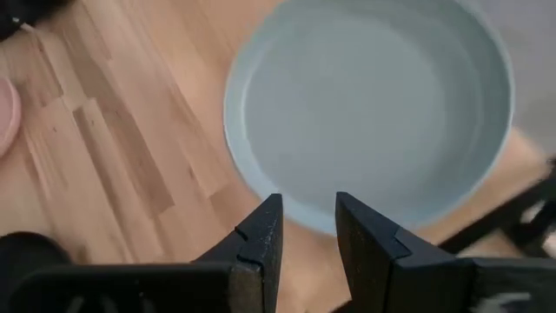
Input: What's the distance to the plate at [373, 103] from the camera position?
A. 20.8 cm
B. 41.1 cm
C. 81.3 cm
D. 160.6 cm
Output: A
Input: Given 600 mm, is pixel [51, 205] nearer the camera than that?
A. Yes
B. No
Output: A
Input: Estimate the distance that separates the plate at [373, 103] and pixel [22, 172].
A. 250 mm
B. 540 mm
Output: B
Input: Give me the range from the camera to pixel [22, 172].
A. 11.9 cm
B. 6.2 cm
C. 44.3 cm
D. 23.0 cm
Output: C
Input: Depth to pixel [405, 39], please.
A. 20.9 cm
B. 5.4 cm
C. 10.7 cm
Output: A
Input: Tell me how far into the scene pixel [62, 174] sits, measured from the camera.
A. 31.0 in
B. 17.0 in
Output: B
